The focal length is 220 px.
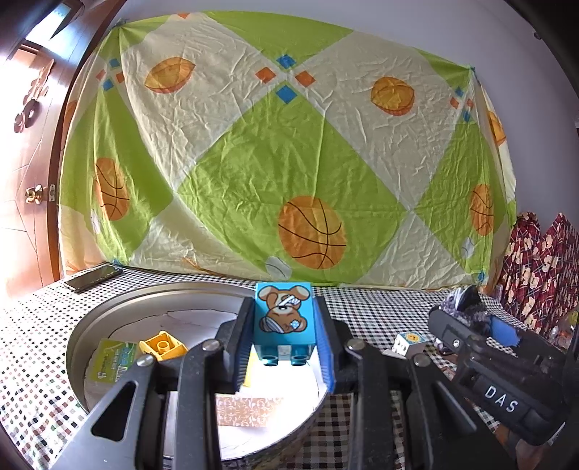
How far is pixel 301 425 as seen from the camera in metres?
0.103

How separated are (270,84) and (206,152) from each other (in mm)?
211

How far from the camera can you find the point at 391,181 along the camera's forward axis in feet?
1.491

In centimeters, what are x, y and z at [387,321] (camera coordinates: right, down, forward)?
(19.8, 14.2, 37.1)

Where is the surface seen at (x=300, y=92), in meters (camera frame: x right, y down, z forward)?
(0.039, -0.346, 0.404)

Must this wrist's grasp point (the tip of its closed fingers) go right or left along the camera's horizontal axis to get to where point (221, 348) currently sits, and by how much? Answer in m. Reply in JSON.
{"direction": "left", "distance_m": 0.023}

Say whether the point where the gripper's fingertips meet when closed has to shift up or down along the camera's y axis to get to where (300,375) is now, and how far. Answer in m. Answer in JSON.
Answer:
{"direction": "down", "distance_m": 0.110}

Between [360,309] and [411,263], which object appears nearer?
[360,309]

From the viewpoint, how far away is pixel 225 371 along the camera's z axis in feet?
0.223

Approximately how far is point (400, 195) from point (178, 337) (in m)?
0.526

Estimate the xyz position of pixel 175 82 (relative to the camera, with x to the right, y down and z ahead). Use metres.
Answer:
(-0.259, -0.397, 0.378)

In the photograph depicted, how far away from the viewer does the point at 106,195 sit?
418 mm

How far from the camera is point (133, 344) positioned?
19.0 cm

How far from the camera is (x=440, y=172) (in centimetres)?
45.0

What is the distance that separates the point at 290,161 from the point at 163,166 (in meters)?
0.289

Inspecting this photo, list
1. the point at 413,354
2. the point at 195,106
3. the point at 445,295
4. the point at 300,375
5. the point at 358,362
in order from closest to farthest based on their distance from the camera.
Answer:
the point at 358,362, the point at 300,375, the point at 413,354, the point at 195,106, the point at 445,295

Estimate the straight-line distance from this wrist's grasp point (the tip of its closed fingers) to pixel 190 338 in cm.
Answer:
20.5

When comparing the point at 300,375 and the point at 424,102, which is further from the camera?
the point at 424,102

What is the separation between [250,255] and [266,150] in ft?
0.765

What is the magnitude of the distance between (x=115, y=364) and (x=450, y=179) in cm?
75.3

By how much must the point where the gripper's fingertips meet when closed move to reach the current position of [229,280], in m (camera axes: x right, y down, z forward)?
(-0.123, 0.043, 0.369)

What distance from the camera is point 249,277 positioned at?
0.520m

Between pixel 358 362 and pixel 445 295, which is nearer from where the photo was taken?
pixel 358 362

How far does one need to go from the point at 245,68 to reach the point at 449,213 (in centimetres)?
63.8

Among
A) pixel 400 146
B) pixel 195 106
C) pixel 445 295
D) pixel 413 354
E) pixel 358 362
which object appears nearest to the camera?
pixel 358 362

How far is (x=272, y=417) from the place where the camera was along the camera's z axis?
0.130m

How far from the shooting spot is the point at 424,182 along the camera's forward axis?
45.5 centimetres
